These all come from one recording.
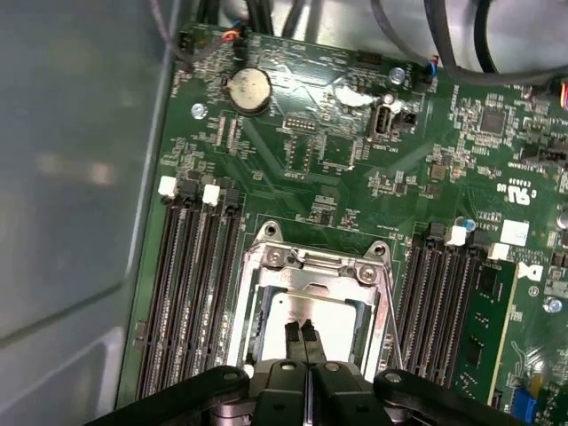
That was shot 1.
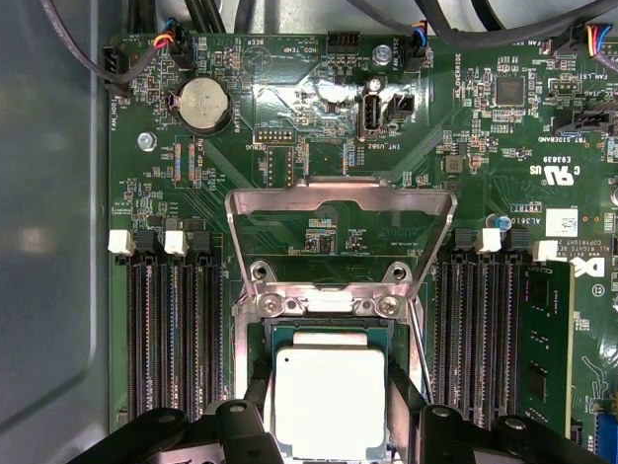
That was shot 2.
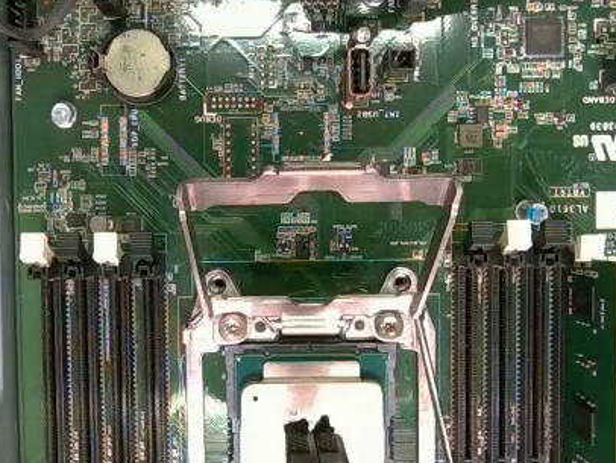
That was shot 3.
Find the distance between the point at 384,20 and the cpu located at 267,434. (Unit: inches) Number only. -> 5.1
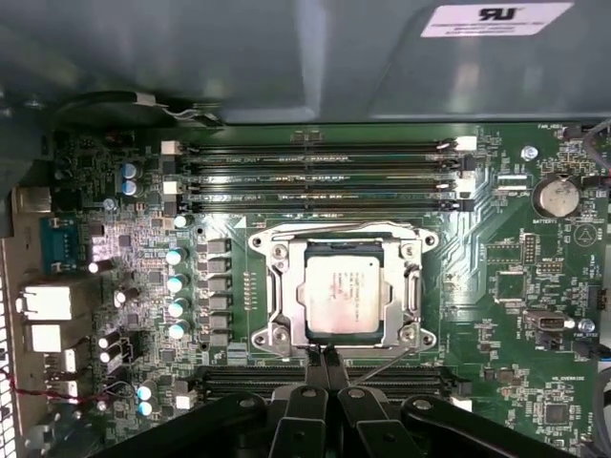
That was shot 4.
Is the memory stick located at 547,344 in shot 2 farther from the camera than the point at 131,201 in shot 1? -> No.
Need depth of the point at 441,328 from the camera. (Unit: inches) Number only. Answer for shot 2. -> 6.2
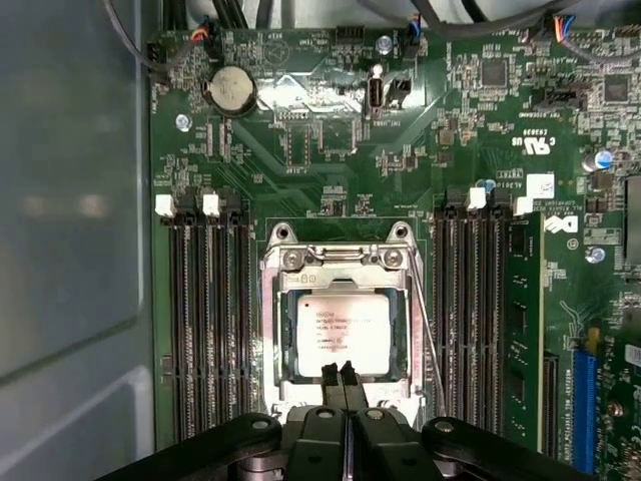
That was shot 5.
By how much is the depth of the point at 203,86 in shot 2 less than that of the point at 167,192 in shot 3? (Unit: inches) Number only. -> 1.1
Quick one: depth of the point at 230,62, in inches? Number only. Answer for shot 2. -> 6.2
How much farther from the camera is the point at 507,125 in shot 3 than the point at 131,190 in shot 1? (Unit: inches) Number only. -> 1.0
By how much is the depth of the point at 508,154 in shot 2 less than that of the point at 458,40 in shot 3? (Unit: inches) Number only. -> 1.1
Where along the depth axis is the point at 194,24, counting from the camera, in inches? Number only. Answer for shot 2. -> 6.7
